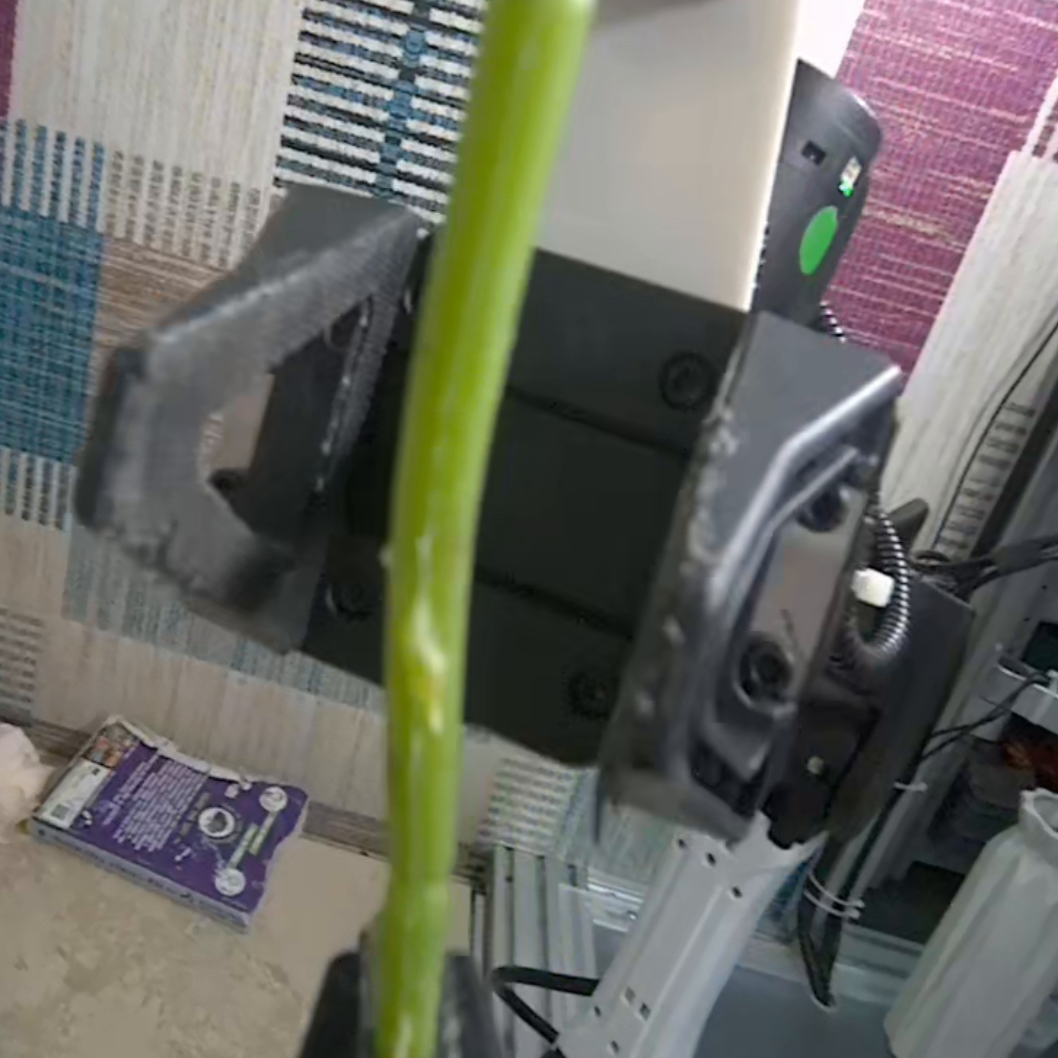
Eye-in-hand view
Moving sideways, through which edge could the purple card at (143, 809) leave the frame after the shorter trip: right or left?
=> Left
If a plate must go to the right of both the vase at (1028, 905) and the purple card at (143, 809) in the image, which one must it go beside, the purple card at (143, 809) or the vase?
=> The vase
